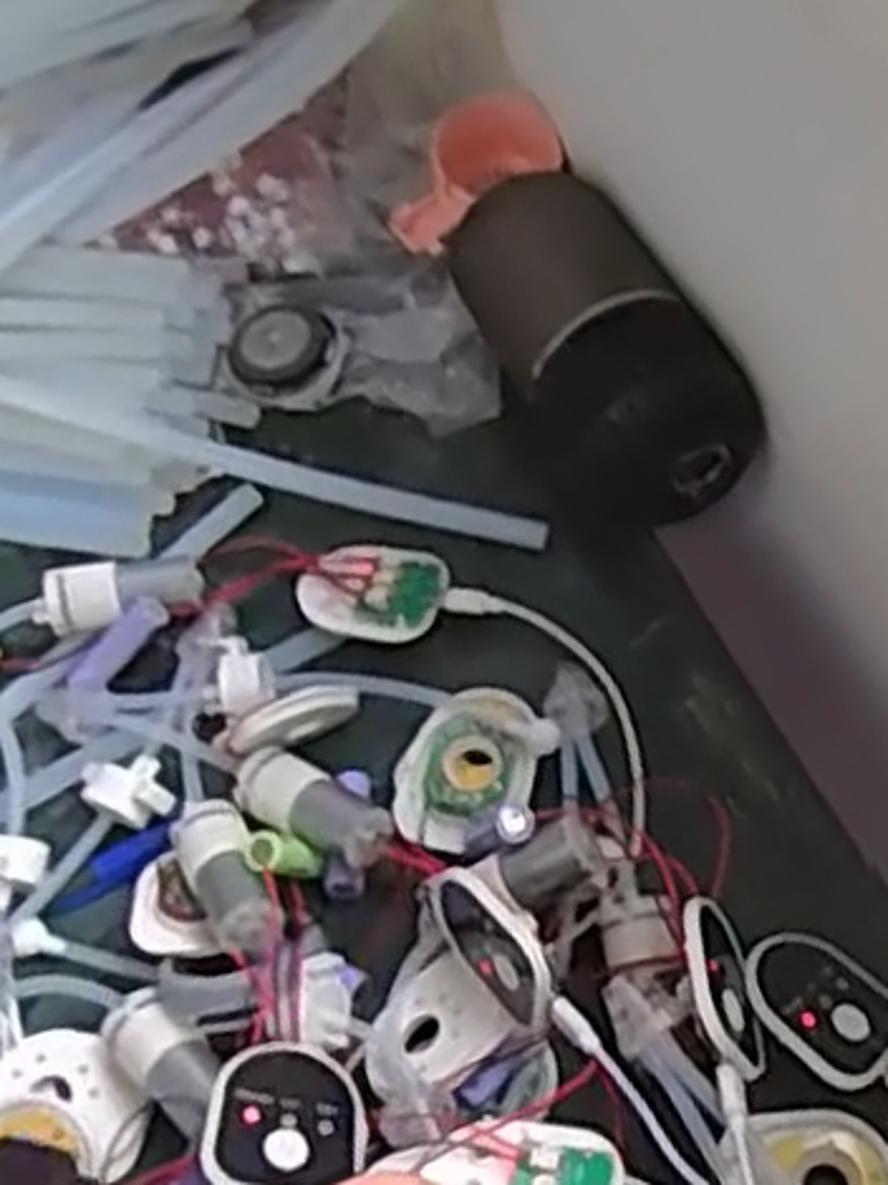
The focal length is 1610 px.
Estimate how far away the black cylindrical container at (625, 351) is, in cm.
68.2
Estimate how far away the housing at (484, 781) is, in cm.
61.5
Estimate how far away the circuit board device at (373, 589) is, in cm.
65.7
